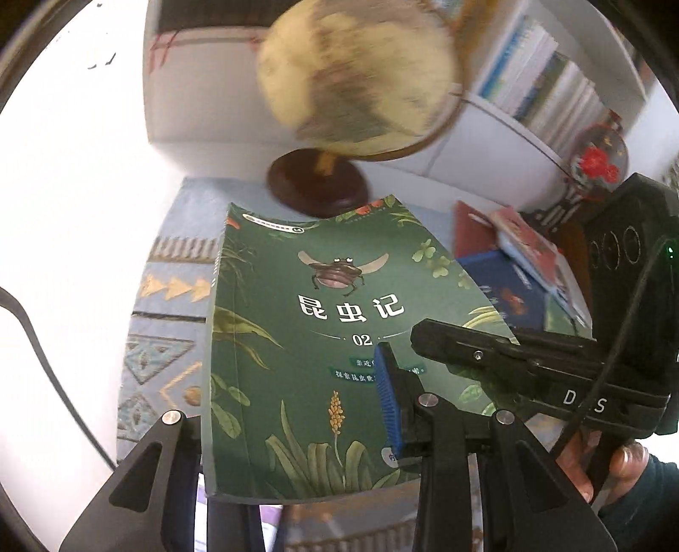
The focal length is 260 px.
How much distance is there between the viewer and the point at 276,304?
127 mm

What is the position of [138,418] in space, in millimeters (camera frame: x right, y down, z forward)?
(-151, 104, 136)

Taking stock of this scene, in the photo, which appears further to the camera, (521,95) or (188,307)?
(521,95)

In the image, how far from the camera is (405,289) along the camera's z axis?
6.15 inches

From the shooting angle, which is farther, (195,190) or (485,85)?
(485,85)

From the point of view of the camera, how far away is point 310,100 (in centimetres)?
16.1

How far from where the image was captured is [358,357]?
0.404ft

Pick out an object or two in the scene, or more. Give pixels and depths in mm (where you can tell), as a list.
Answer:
- blurred globe [361,77]: 138 mm
- bookshelf [539,81]
- patterned cloth [161,331]: 178 mm

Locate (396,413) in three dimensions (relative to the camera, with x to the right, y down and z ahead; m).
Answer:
(0.018, 0.040, 0.071)

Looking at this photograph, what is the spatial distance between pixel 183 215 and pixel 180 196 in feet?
0.115

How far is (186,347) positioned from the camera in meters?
0.180

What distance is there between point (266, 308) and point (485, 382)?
11.5cm

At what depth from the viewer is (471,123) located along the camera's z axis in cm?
34.1

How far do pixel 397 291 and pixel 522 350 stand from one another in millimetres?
82

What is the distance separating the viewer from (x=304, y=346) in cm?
11.5

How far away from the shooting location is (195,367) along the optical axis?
0.572 ft

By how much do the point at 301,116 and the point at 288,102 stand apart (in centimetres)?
1.7

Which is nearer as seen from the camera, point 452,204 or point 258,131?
point 258,131
